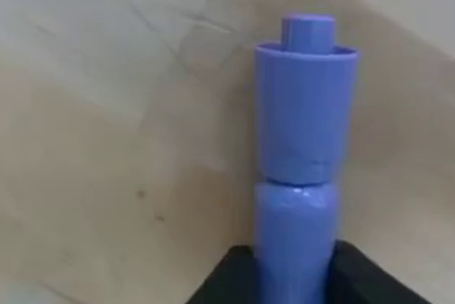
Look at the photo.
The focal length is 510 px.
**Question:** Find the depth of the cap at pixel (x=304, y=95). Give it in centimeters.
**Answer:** approx. 8.7 cm

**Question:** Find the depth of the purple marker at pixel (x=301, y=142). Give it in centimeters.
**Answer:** approx. 8.9 cm

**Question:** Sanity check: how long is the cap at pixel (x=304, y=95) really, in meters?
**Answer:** approx. 0.029 m

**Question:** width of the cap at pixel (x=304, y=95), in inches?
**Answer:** approx. 0.7 in

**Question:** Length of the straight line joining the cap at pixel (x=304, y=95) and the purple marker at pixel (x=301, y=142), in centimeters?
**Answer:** approx. 0.8 cm

